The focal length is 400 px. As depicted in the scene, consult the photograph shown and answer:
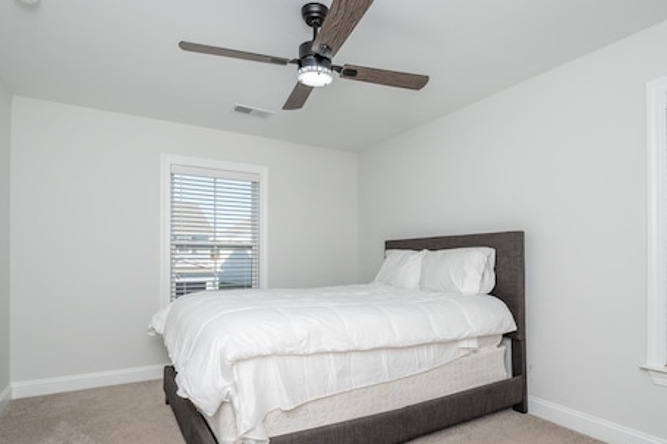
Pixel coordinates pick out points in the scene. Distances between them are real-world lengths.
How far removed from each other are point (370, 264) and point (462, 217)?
1.61 m

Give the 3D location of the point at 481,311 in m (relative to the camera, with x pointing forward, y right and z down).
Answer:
(2.62, 1.02, 0.62)

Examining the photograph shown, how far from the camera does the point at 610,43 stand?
8.13 ft

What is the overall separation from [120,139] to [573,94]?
384 centimetres

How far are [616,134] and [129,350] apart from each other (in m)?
4.31

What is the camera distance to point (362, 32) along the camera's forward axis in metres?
2.44

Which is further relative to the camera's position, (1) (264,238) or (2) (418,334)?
(1) (264,238)

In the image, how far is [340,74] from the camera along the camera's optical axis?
2.25m

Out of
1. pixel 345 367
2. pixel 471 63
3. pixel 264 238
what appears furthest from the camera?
pixel 264 238

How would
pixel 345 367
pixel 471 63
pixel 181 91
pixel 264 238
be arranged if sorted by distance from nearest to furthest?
pixel 345 367
pixel 471 63
pixel 181 91
pixel 264 238

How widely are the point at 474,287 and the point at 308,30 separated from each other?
2.07 m

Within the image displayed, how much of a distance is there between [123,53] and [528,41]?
2637 mm

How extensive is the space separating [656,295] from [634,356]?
0.40 metres

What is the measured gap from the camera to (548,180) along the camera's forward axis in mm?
2797

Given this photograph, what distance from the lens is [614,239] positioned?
7.77ft

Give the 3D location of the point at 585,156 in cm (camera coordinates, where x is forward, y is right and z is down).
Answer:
(258, 169, -43)

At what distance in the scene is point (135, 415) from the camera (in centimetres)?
289

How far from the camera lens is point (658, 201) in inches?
85.8

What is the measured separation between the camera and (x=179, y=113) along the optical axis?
12.8 feet

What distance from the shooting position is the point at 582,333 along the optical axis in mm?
2497

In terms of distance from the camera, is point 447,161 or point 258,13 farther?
point 447,161

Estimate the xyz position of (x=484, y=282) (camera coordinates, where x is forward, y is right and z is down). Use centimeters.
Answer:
(291, 115, 46)

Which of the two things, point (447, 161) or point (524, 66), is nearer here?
point (524, 66)
